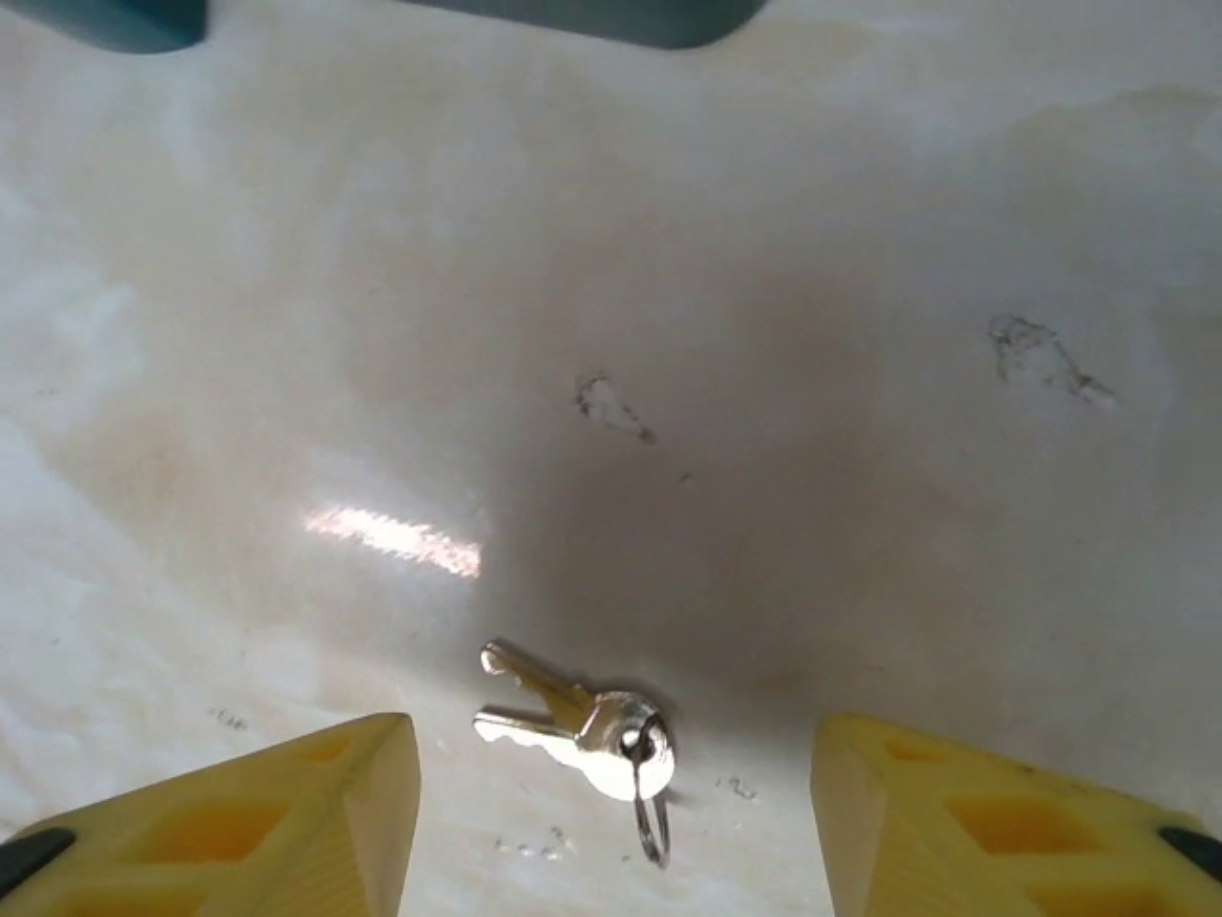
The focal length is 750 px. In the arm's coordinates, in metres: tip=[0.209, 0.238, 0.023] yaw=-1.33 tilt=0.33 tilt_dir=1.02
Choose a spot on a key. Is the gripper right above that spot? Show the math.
Key: pixel (573, 730)
Going straight down, the gripper lands at: (641, 688)
Error right in the picture: about -0.010 m
Error up in the picture: about -0.008 m
Picture right, in the arm's axes = (cos(yaw), sin(yaw)) = (cos(-1.33), sin(-1.33)) = (0.238, -0.971)
Picture up, in the arm's axes = (-sin(yaw), cos(yaw)) = (0.971, 0.238)
Move = error right * picture right + error up * picture up = -0.010 * (0.238, -0.971) + (-0.008) * (0.971, 0.238) = (-0.010, 0.008) m
Goal = tip + move = (0.209, 0.238) + (-0.010, 0.008) = (0.199, 0.246) m
Length of the move = sqrt((-0.010)^2 + 0.008^2) = 0.013 m
Lined up (within 0.02 m)? 0.013 < 0.02, so yes
